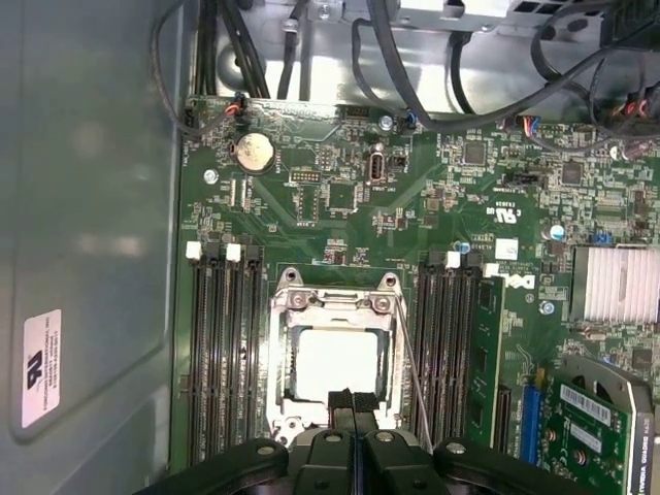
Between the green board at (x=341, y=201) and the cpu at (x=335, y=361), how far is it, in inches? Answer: approx 3.5 in
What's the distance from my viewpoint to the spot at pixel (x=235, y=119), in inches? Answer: Looks like 8.9 in.
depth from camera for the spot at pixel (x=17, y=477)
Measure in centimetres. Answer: The spot at pixel (x=17, y=477) sits about 11.0 cm away.
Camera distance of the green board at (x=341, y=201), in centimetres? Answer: I'd estimate 23.1 cm.
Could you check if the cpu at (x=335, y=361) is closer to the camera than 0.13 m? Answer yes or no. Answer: No.
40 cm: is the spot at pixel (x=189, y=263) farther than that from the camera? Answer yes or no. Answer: No.
